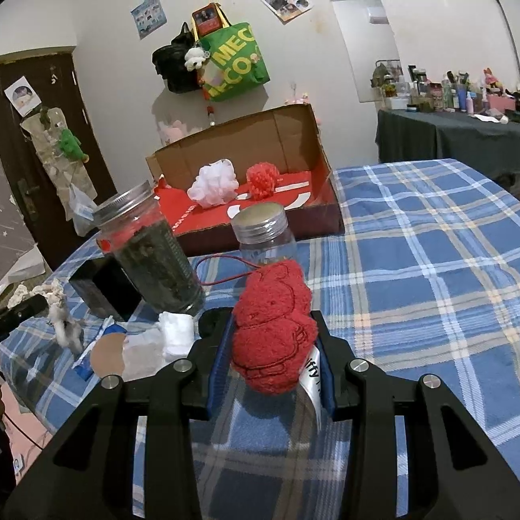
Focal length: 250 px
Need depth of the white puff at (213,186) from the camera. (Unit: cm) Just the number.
40.3
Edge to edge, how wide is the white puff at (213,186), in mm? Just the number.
91
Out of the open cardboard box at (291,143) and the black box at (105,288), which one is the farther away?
open cardboard box
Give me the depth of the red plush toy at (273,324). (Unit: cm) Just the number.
9.9
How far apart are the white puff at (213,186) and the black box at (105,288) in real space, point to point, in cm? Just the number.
25.2
